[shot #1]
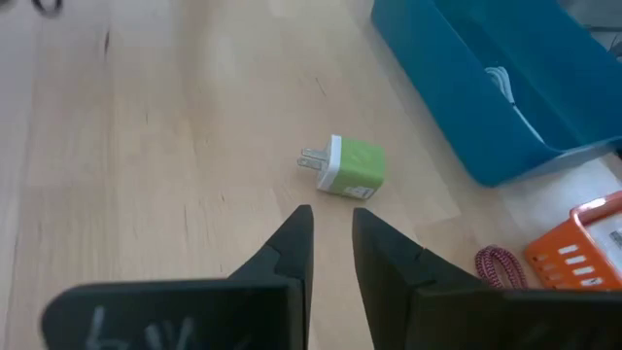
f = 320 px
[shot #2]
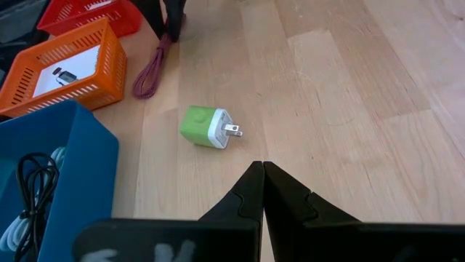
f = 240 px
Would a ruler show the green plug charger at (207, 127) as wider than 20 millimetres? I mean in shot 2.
yep

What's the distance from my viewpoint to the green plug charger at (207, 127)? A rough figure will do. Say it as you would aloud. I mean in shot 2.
two hundred thirteen millimetres

